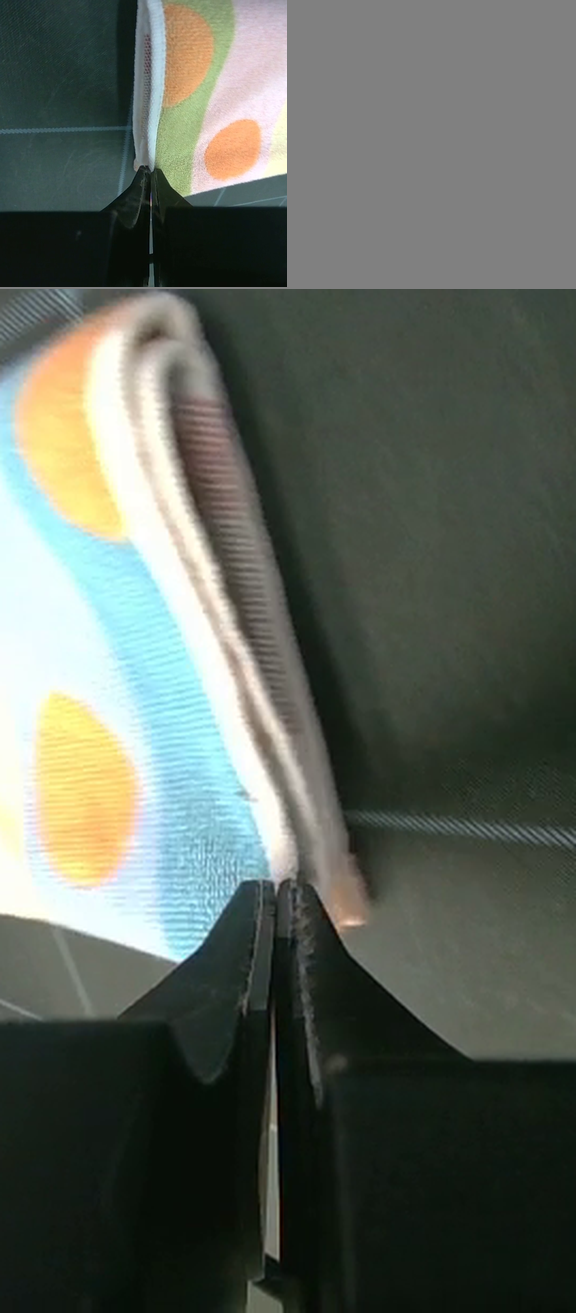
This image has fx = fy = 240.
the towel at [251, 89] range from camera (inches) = 5
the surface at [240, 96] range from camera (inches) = 5
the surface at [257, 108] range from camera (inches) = 6
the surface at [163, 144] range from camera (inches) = 6
